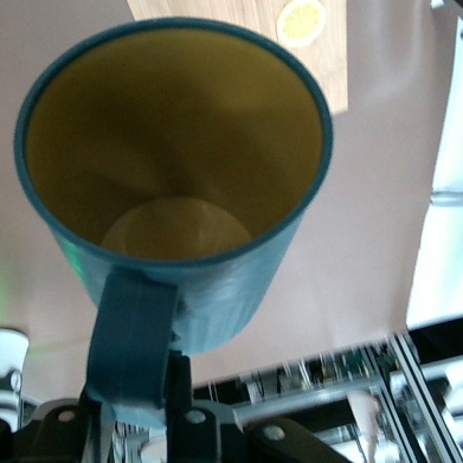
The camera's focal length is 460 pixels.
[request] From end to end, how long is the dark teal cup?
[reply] 4.0 inches.
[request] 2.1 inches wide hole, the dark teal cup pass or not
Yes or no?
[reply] No.
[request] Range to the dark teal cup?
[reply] 6.8 inches.
